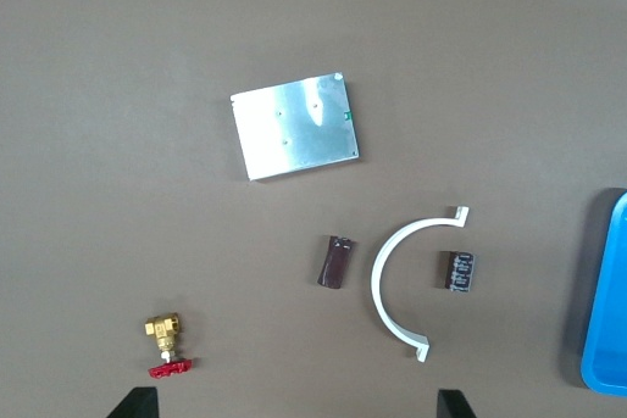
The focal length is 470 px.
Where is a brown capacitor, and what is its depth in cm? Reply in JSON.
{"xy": [340, 246], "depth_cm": 57.2}
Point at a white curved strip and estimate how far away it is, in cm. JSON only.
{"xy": [419, 341], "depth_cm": 58.5}
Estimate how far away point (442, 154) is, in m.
0.58
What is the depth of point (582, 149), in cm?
58.7
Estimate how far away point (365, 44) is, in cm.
56.9
